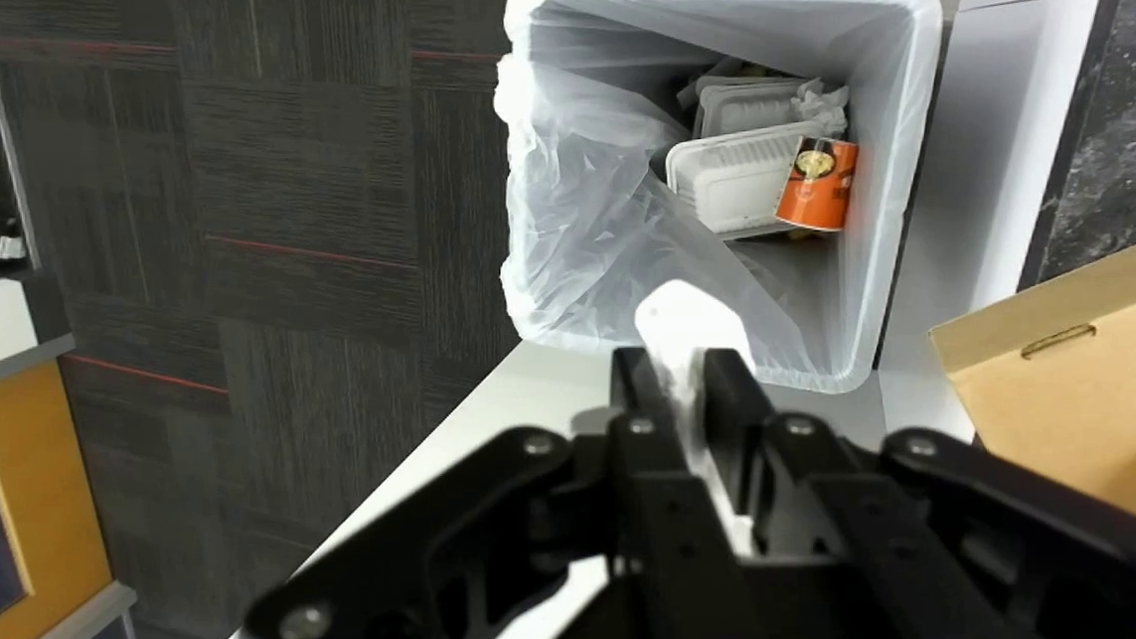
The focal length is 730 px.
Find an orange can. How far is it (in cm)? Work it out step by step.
Pixel: (815, 186)
Edge pixels: (808, 230), (824, 139)
Size in the image = sqrt((824 - 808)^2 + (230 - 139)^2) = 92 px
Real size ≈ 11.7 cm
Distance from the camera = focal length * real size / size in the image = 730 * 11.7 / 92 = 92.8 cm
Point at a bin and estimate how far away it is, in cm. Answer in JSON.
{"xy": [919, 114], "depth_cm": 61.7}
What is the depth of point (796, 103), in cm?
105.7
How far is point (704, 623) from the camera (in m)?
0.074
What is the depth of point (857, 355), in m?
0.701
